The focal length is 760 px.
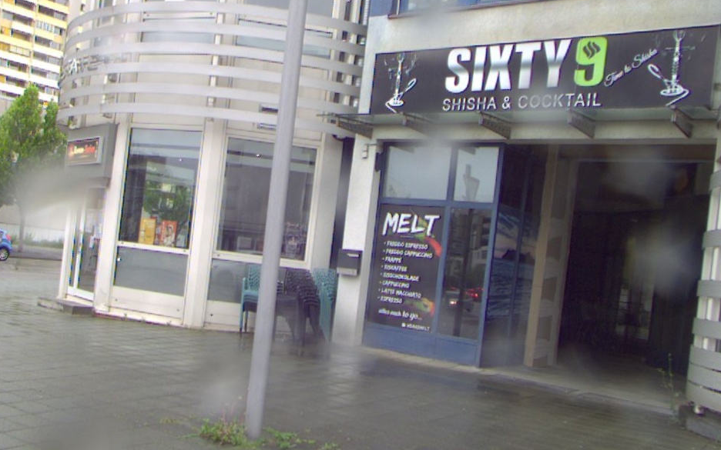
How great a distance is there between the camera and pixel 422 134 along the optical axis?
11.4m

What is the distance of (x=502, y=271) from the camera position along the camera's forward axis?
1121 cm

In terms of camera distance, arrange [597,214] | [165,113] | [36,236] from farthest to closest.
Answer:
[36,236] > [597,214] > [165,113]

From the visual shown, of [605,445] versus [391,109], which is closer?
[605,445]

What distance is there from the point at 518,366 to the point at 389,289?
90.7 inches

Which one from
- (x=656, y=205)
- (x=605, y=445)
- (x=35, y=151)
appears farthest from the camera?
(x=35, y=151)

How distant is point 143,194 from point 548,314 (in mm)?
9718

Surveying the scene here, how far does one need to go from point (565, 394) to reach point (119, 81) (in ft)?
28.5

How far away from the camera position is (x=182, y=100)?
1251 cm

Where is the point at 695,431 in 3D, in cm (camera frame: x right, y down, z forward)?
(320, 193, 784)

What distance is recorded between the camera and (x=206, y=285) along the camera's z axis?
12188 mm

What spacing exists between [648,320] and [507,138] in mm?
8940

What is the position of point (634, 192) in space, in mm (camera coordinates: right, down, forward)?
(5861, -658, 17698)

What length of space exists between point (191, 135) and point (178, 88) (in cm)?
81

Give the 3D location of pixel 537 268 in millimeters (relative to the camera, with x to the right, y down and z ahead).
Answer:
(2694, 654, 12344)

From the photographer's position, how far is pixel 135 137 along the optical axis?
1282cm

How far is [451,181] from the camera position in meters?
11.4

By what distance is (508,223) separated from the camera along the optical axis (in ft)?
37.1

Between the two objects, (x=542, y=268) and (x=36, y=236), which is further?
(x=36, y=236)

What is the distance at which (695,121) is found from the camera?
31.4 ft

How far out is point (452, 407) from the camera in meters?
7.66

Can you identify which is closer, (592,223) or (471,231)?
(471,231)

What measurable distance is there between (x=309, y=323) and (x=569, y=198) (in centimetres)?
462
